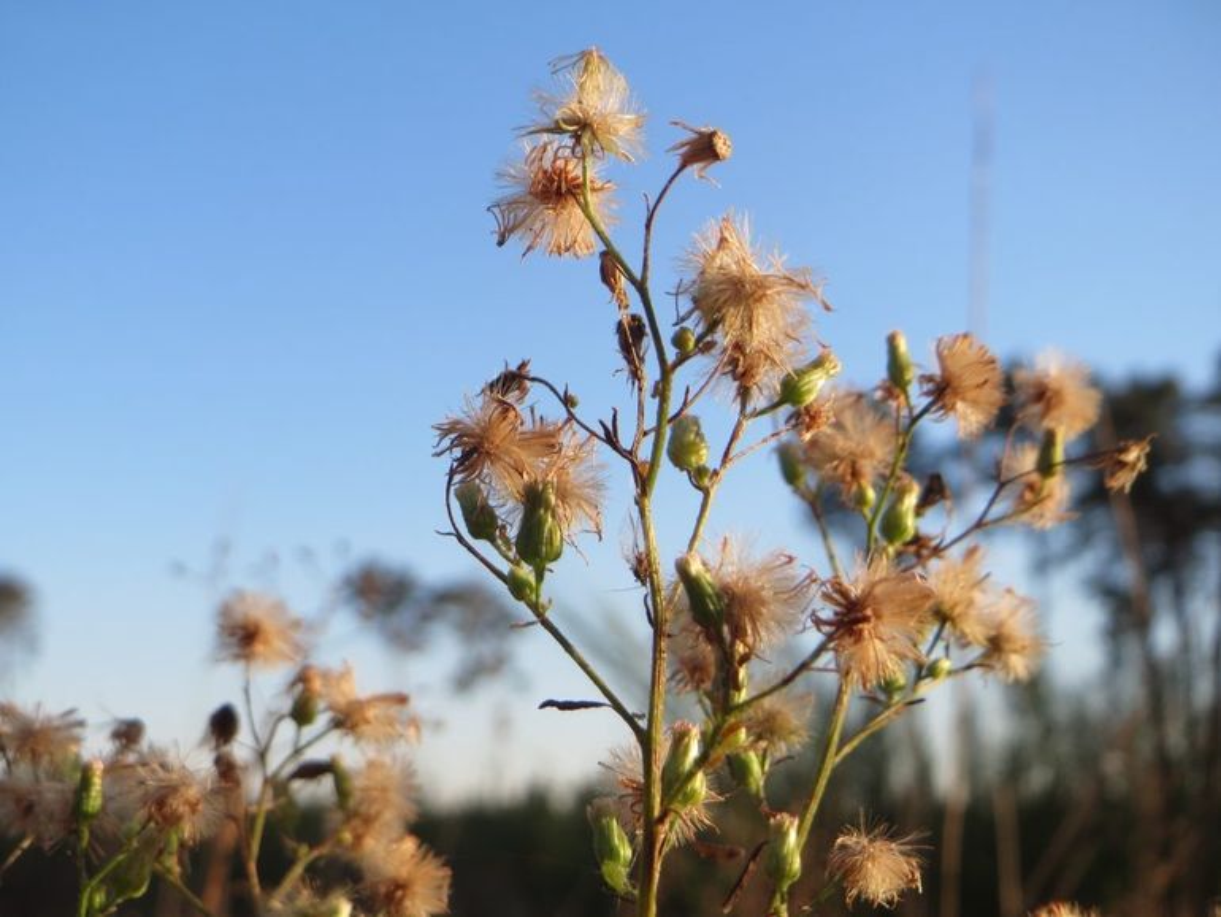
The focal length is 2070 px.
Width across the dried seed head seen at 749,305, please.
0.8 cm.
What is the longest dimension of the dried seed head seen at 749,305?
1.2 cm.
